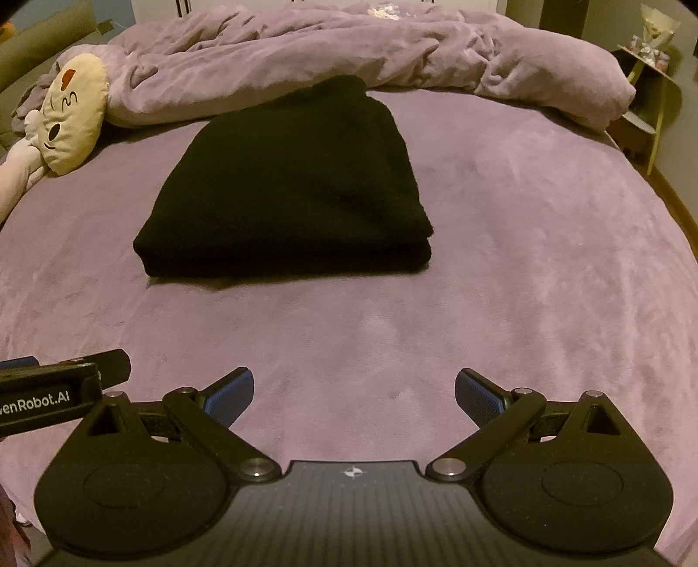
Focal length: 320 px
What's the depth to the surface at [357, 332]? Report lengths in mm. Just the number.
261

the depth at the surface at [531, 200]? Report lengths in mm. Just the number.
351

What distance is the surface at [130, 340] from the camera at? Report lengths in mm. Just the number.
256

